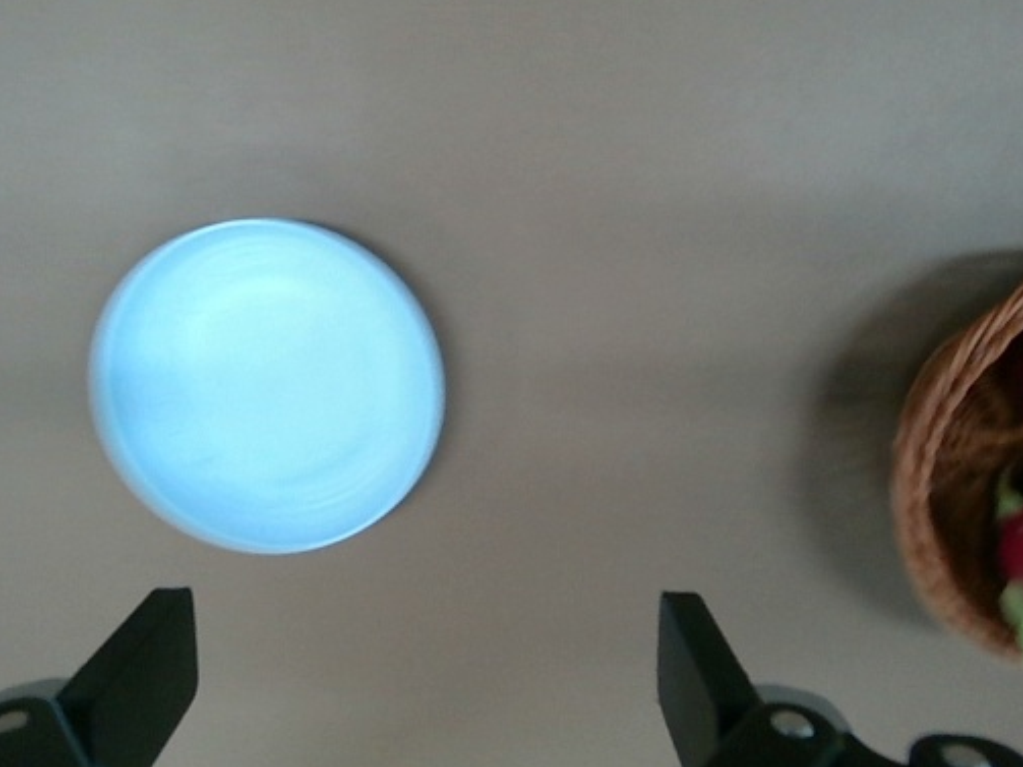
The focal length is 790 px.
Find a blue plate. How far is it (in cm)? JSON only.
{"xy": [269, 369], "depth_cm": 47.0}
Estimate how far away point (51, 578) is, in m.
0.507
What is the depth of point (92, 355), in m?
0.475
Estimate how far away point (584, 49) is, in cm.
43.5
